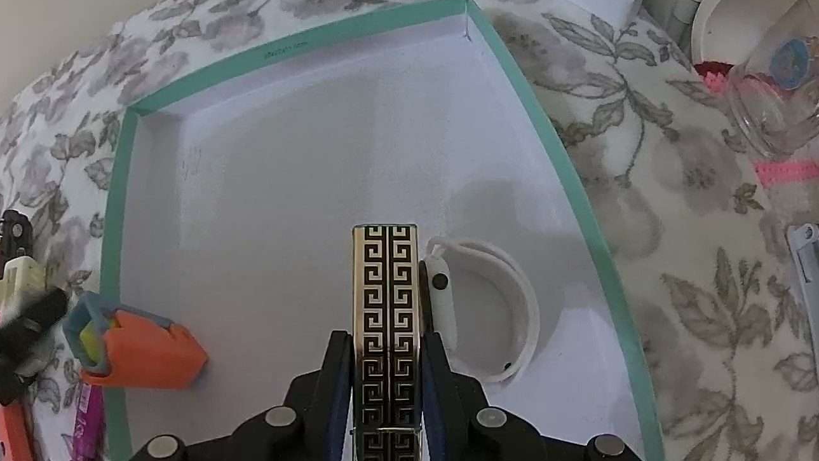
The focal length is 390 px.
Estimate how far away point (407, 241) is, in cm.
12.3
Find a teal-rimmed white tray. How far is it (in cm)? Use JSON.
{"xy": [117, 206], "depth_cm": 18.8}
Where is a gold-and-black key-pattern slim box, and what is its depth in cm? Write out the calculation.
Pixel: (385, 339)
Edges: (354, 351), (419, 351)
Span in the image = 419 − 354 = 65 px
Actual span ≈ 1.9 cm
Depth = focal length × actual span ÷ span in the image = 390 × 1.9 ÷ 65 = 11.4 cm
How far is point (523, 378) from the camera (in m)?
0.15
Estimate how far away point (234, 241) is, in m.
0.19
